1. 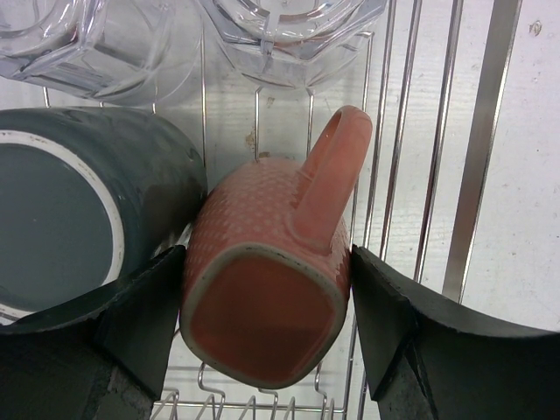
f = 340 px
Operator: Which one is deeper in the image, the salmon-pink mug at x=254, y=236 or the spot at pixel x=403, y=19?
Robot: spot at pixel x=403, y=19
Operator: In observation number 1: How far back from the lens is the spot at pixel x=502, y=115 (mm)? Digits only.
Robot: 216
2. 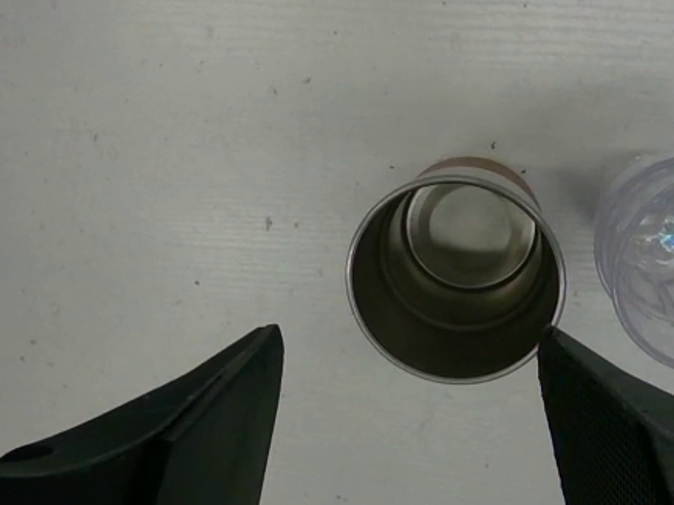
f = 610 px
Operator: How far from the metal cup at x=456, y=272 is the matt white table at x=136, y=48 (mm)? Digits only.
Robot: 192
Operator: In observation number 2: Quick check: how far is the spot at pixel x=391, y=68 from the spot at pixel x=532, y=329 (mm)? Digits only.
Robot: 135
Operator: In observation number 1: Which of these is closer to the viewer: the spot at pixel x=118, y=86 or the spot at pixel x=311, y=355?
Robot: spot at pixel x=311, y=355
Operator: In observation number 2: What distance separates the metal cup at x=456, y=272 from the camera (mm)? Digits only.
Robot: 295
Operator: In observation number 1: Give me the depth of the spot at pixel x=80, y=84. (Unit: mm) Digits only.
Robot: 134
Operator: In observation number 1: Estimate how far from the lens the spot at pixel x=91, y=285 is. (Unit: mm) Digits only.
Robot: 124
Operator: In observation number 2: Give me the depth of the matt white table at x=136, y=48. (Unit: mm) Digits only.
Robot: 309
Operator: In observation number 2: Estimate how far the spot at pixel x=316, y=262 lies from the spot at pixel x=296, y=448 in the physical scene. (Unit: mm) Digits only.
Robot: 113
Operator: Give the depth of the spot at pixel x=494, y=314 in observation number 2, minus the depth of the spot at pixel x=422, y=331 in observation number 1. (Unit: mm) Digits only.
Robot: 189
